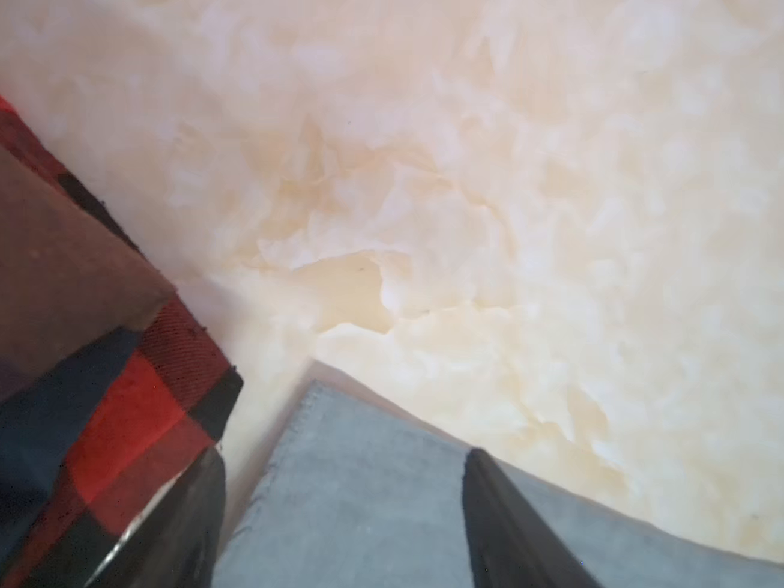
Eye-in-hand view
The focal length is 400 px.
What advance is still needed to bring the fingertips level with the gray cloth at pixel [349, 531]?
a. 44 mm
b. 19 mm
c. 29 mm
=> c.
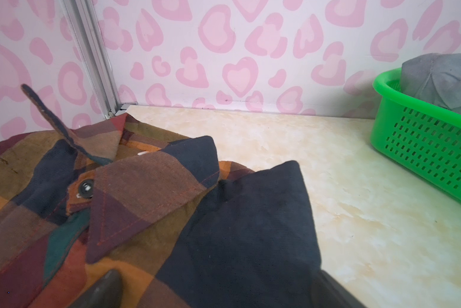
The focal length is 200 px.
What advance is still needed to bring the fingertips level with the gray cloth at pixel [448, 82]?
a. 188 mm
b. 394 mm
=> a.
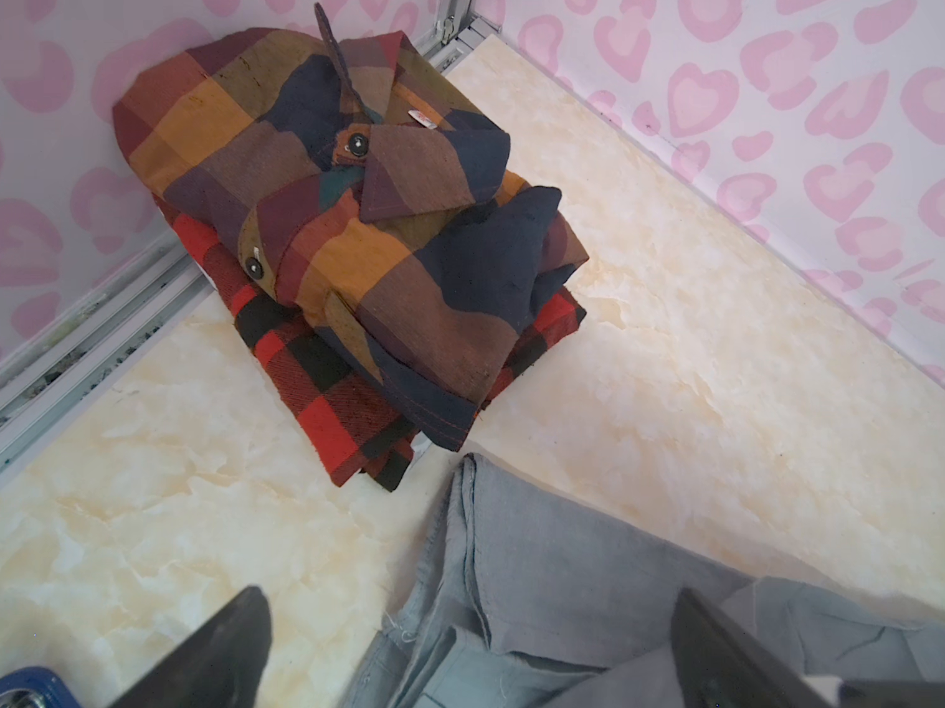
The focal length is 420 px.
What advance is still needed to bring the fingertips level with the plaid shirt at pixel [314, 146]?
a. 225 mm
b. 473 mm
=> a.
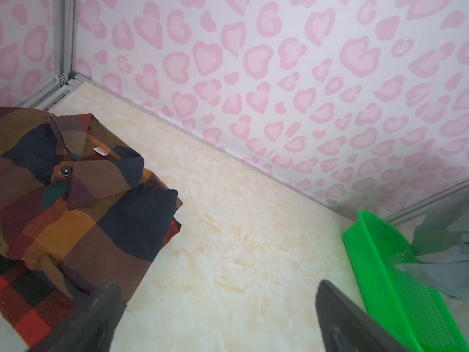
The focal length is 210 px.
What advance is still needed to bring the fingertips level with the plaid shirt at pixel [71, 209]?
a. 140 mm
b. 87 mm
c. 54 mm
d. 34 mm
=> a.
